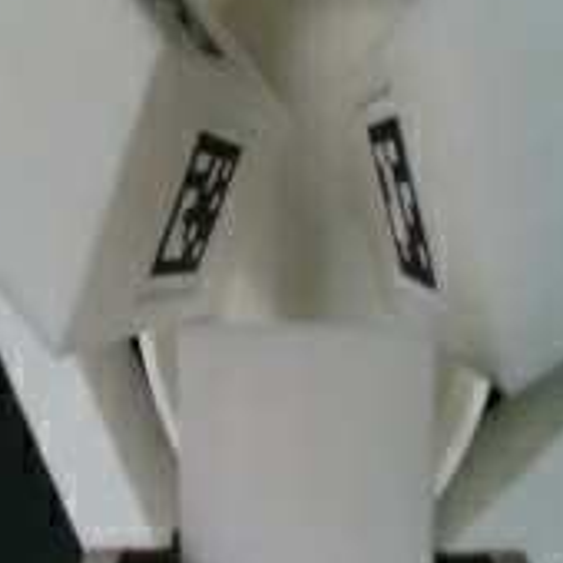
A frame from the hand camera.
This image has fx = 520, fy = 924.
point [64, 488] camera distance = 0.16 metres
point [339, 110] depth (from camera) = 0.16 metres
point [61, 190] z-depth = 0.08 metres
